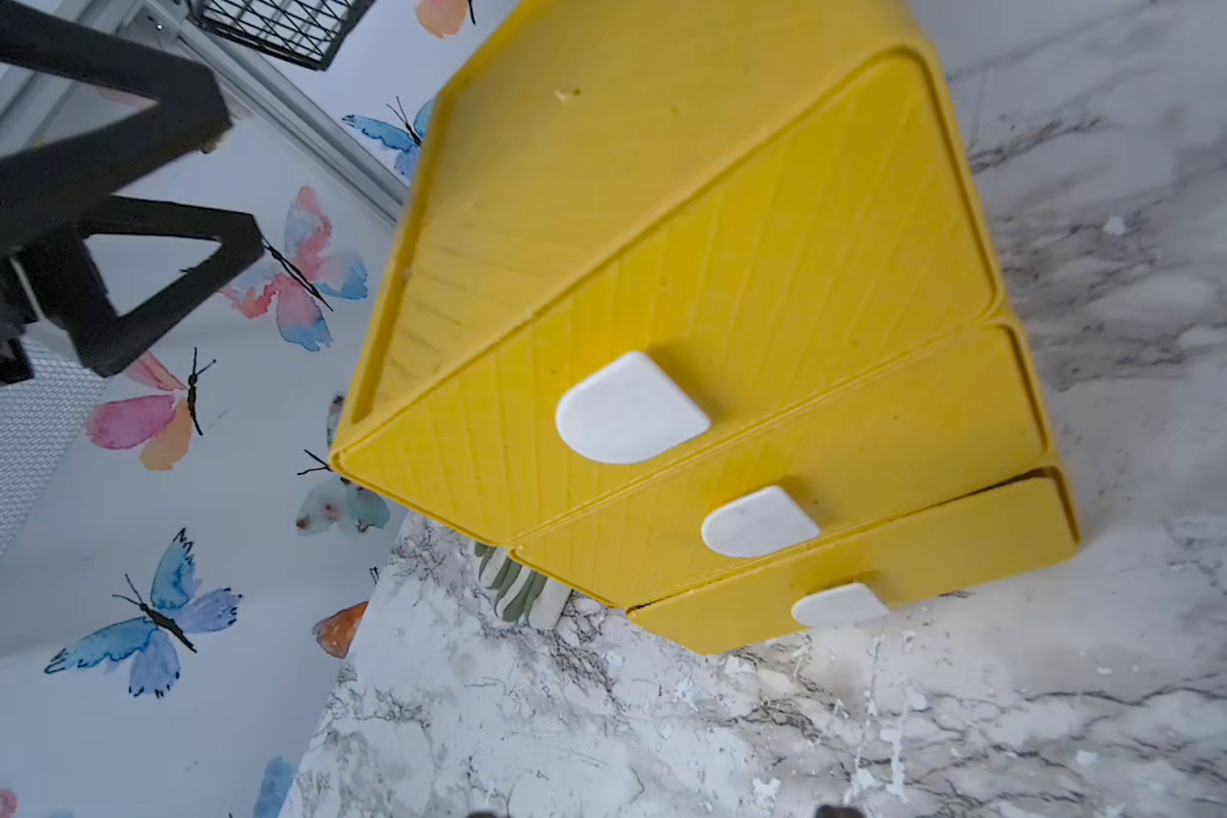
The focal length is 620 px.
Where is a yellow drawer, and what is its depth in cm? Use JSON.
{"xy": [820, 261], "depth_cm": 13.5}
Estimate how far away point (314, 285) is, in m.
0.647
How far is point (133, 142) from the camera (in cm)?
15.8
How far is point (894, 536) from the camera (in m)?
0.231
